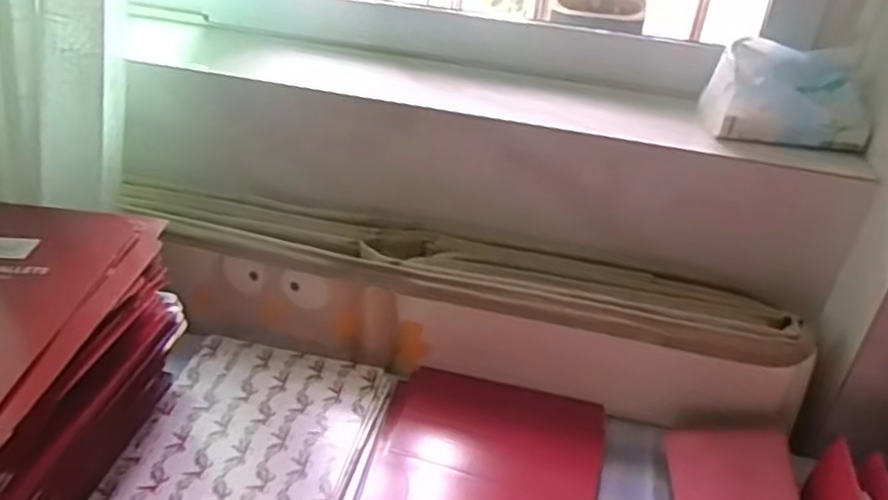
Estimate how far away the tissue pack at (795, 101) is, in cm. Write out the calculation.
Opposite edges: (698, 101), (869, 119)
True span: about 15.3 cm
Span in pixels = sqrt((869 - 698)^2 + (119 - 101)^2) = 172 px
Focal length: about 730 px
Distance = focal length * true span / span in pixels = 730 * 15.3 / 172 = 64.9 cm
